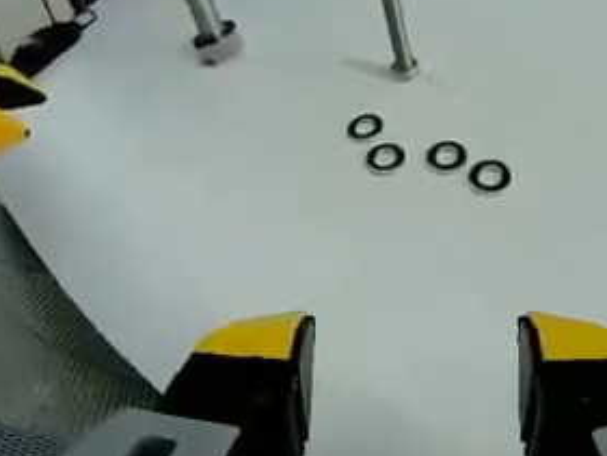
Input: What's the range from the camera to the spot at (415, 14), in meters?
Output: 0.287 meters
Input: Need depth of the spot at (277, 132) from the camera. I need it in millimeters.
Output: 261 millimeters
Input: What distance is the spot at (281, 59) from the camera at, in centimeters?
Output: 30.5 centimeters
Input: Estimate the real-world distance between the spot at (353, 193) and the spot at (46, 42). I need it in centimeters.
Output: 46.9 centimeters
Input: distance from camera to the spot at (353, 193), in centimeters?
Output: 21.8 centimeters
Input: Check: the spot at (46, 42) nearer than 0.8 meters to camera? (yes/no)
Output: yes
